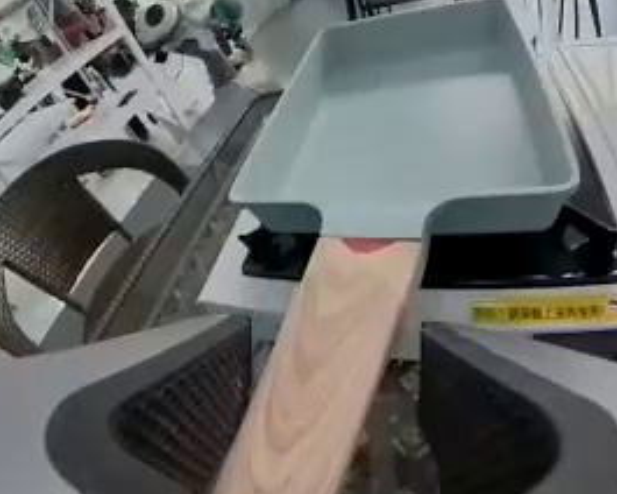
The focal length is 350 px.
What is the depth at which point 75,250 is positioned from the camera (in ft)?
2.71

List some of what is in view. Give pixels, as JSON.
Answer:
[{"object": "pale grey rectangular frying pan", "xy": [420, 126]}]

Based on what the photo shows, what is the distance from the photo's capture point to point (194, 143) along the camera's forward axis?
196.1cm

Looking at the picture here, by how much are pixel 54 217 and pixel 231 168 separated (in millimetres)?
607

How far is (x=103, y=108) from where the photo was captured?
1.80 m

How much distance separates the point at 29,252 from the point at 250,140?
637 mm

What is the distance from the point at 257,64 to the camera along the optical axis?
244.6 centimetres

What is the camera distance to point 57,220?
78.8 cm

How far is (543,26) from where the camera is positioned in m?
1.37

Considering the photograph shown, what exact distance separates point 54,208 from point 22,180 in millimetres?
104

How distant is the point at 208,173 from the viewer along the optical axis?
0.48 metres

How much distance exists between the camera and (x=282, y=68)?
2171mm

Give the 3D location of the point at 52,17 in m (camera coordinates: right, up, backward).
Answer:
(-1.570, 1.251, -1.551)

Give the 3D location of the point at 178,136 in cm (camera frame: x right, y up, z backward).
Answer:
(-84.2, 67.4, -210.6)
